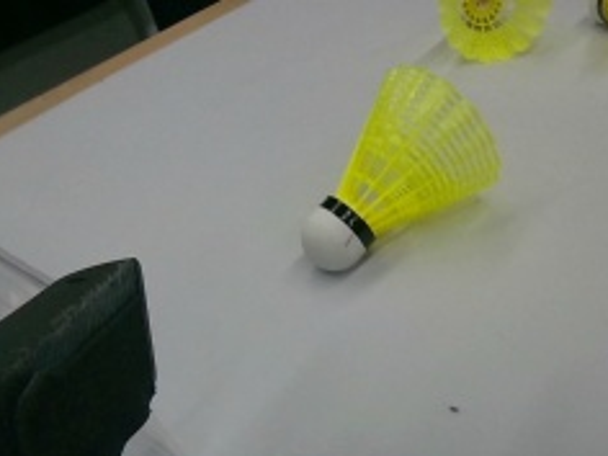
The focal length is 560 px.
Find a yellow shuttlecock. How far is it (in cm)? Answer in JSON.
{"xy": [493, 29], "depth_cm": 34.3}
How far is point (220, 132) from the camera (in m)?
0.34
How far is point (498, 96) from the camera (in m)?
0.32
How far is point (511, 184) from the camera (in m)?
0.26
